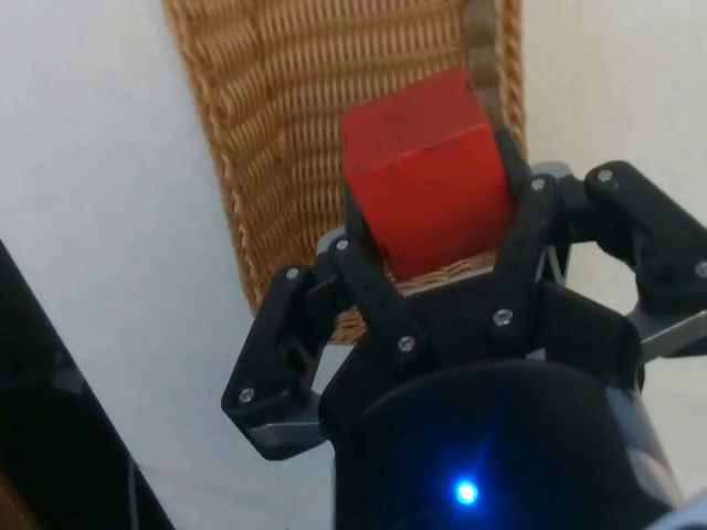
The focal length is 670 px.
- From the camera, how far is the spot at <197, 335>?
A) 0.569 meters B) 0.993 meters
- A)
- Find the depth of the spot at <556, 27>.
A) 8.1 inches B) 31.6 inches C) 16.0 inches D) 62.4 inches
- C)
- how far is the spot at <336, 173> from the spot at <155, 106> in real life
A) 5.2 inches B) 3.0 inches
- A)
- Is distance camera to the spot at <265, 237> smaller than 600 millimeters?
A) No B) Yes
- B)
